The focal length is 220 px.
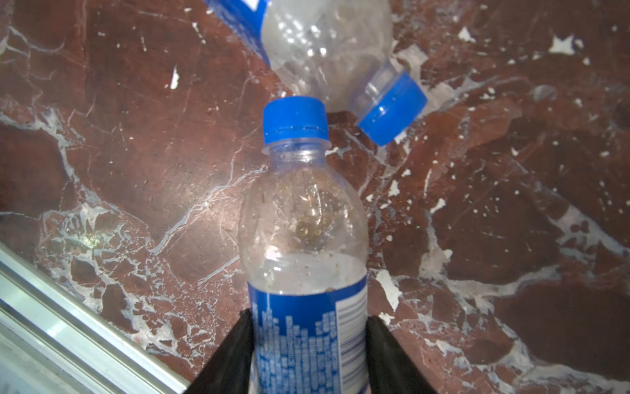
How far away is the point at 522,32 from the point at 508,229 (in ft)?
0.336

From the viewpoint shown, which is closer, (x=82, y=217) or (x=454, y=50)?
(x=454, y=50)

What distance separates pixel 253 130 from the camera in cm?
14.3

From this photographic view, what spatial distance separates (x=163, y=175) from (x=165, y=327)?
109 mm

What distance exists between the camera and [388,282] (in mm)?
146

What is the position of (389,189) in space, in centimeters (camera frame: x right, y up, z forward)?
(5.1, 0.5, 13.8)

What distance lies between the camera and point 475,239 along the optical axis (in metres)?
0.136

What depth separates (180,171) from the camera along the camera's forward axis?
0.152 metres

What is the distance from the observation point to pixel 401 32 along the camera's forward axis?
12.6 cm

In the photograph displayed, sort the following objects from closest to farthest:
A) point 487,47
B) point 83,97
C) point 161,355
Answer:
point 487,47 < point 83,97 < point 161,355

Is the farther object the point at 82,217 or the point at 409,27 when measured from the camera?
the point at 82,217

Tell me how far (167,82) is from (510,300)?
255 mm

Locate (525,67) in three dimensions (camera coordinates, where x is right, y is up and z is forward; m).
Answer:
(0.120, 0.068, 0.121)

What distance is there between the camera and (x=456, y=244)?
0.452 ft

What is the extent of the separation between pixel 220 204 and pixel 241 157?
0.034 metres

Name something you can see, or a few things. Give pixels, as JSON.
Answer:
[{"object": "clear blue-capped plastic bottle", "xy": [304, 255]}]

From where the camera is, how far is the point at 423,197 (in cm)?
13.6

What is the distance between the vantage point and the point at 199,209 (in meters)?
0.154
